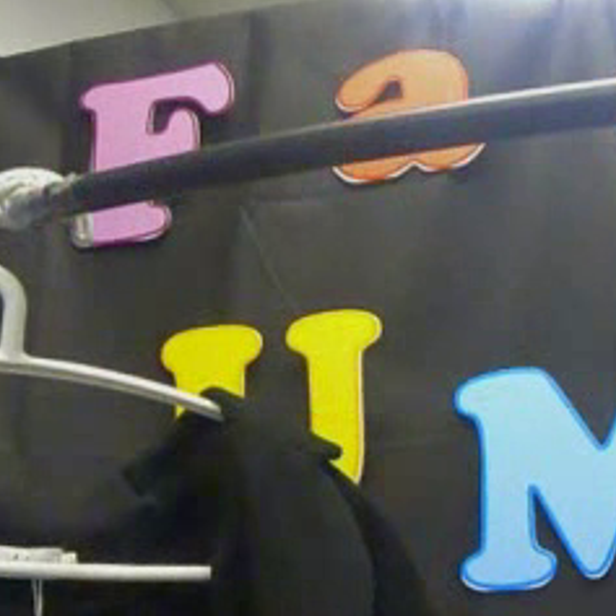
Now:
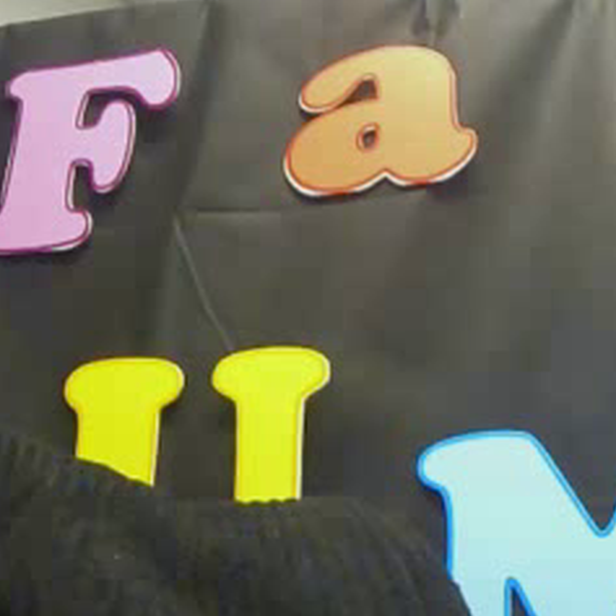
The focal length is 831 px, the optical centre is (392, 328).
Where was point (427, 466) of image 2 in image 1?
[462, 399]
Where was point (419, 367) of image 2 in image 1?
[450, 321]
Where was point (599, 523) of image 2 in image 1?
[599, 440]
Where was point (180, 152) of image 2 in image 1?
[239, 150]
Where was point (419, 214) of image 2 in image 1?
[443, 193]
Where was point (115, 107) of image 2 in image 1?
[180, 115]
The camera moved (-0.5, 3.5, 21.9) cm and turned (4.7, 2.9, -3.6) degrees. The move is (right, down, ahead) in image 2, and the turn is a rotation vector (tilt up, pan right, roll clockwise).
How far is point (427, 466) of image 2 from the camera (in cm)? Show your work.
In image 1: (462, 399)
Lens distortion: too large to triangulate
Depth by eye ≈ 78.2 cm
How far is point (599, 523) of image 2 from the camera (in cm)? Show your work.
In image 1: (599, 440)
Lens distortion: too large to triangulate
Depth by eye ≈ 72.8 cm
